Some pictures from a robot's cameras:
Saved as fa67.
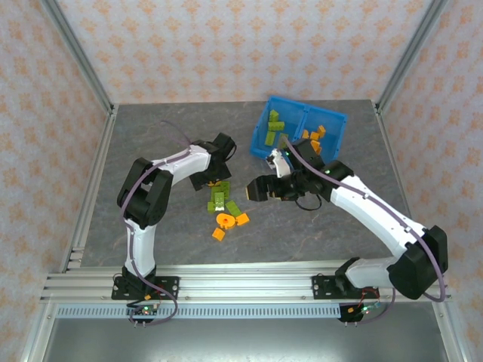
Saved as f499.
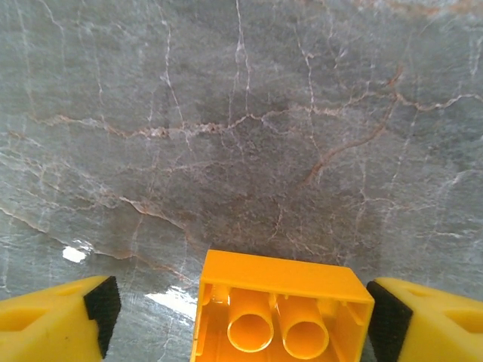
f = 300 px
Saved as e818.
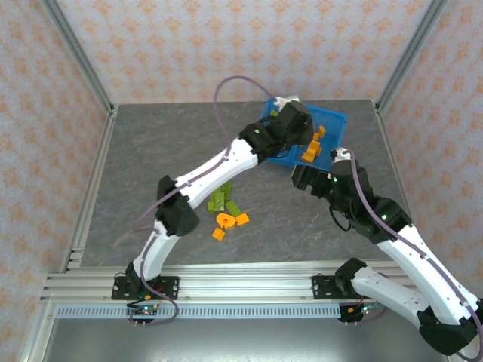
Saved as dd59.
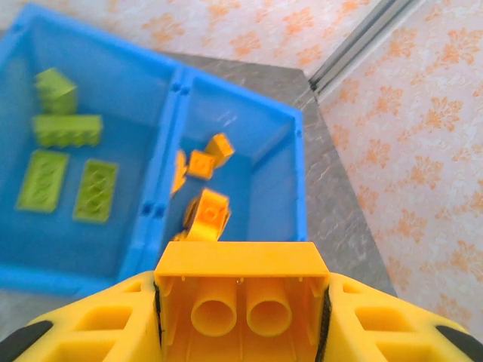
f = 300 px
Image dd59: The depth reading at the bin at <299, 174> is 0.330 metres.
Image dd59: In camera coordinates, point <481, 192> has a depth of 0.411 metres.
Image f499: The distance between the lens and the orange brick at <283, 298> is 0.088 metres.
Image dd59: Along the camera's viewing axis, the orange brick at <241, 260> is 0.084 metres out.
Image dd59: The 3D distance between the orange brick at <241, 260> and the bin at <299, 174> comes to 0.257 metres.
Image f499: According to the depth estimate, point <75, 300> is 0.072 metres from the camera.
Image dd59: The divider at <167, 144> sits 0.275 metres from the camera.
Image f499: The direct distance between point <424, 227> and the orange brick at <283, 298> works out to 0.055 metres.
